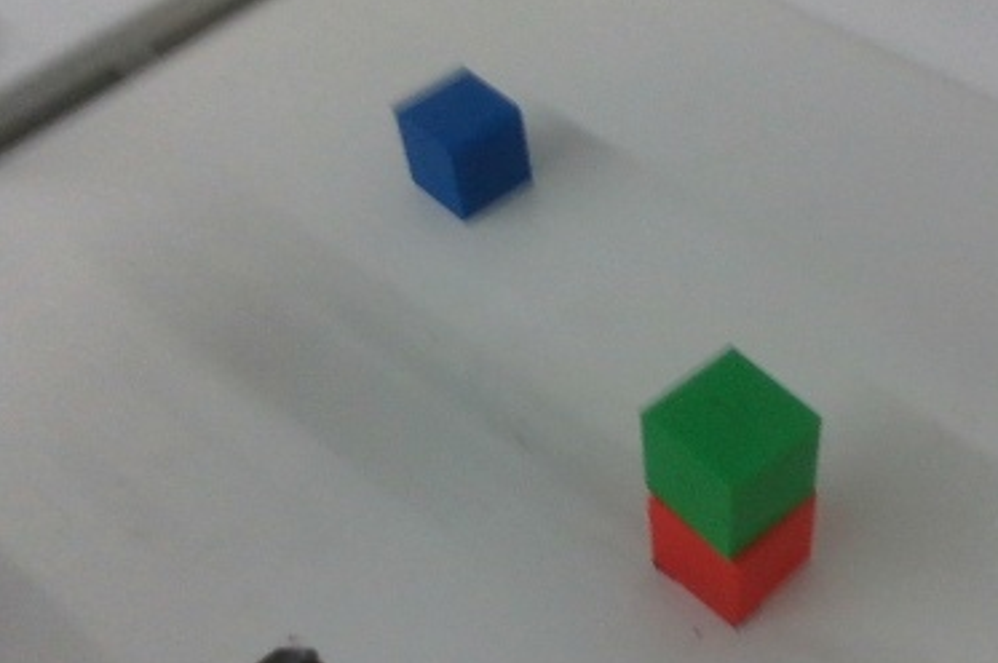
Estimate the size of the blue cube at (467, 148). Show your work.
True size: about 6.7 cm
Opposite edges: (433, 87), (497, 199)
Apparent size = sqrt((497 - 433)^2 + (199 - 87)^2) = 129 px
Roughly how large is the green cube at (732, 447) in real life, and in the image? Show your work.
True size: about 6.6 cm
Opposite edges: (672, 508), (788, 392)
Apparent size = sqrt((788 - 672)^2 + (508 - 392)^2) = 164 px
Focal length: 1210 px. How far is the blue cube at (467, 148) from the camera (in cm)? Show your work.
Distance = focal length * true size / apparent size = 1210 * 6.7 / 129 = 62.8 cm
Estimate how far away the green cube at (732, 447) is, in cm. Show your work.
Distance = focal length * true size / apparent size = 1210 * 6.6 / 164 = 48.7 cm
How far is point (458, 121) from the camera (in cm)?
63.6
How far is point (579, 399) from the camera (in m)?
0.592
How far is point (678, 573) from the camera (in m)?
0.526
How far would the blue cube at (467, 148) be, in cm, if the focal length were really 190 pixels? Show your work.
Distance = focal length * true size / apparent size = 190 * 6.7 / 129 = 9.9 cm
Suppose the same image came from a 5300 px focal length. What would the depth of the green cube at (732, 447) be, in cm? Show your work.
Distance = focal length * true size / apparent size = 5300 * 6.6 / 164 = 213.3 cm
